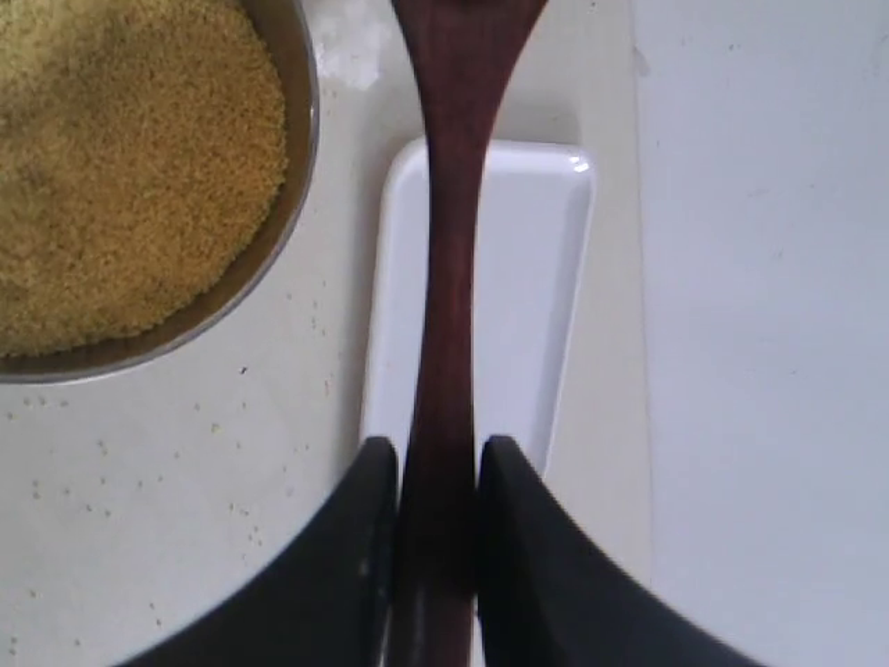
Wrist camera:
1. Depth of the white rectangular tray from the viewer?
429 millimeters
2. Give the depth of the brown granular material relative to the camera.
200 millimeters
